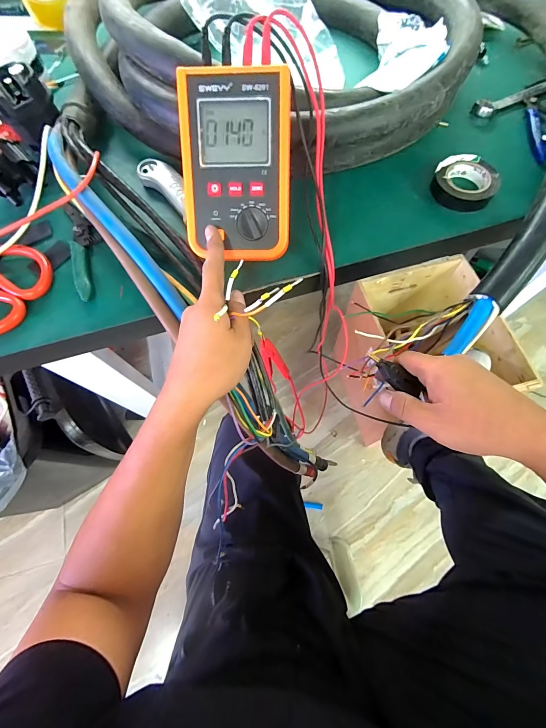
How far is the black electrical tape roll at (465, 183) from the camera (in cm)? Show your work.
Opposite edges: (430, 183), (500, 183)
True size parallel to the image plane ≈ 8.5 cm
Apparent size = 500 − 430 = 70 px
Focal length ≈ 320 px
Depth = focal length × true size ÷ apparent size = 320 × 8.5 ÷ 70 = 38.9 cm
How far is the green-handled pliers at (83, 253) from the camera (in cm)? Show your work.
Opposite edges: (73, 204), (84, 302)
True size parallel to the image plane ≈ 11.5 cm
Apparent size = √((84 − 73)² + (302 − 204)²) = 99 px
Depth = focal length × true size ÷ apparent size = 320 × 11.5 ÷ 99 = 37.2 cm
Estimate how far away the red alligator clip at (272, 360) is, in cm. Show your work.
Opposite edges: (263, 336), (286, 380)
True size parallel to the image plane ≈ 6.4 cm
Apparent size = √((286 − 263)² + (380 − 336)²) = 50 px
Depth = focal length × true size ÷ apparent size = 320 × 6.4 ÷ 50 = 41.0 cm
